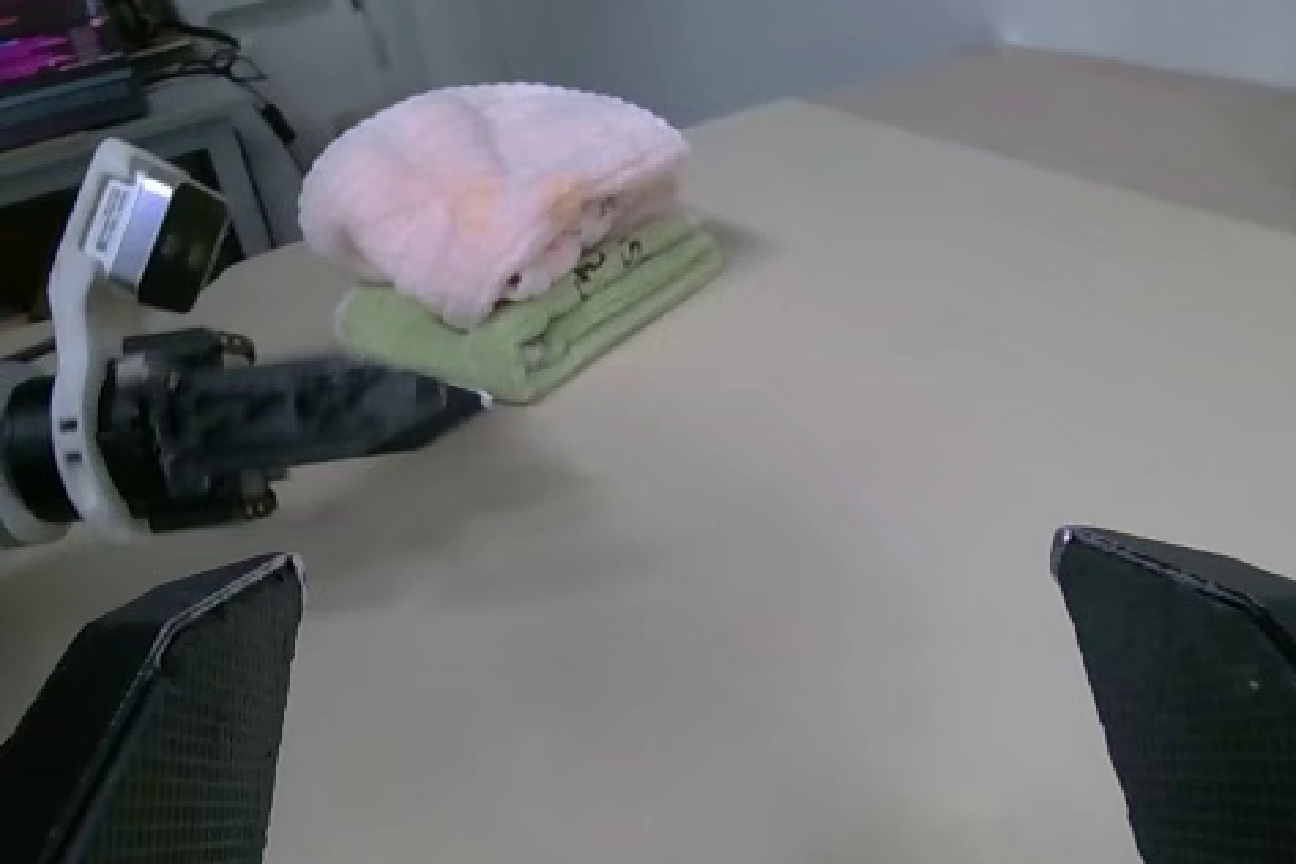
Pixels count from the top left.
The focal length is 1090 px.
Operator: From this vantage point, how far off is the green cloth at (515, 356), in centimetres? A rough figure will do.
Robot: 47 cm
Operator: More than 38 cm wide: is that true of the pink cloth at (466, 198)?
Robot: No
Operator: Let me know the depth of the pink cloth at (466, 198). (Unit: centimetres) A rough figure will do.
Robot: 47 cm
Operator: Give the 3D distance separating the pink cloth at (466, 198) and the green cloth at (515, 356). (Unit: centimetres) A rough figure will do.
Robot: 7 cm
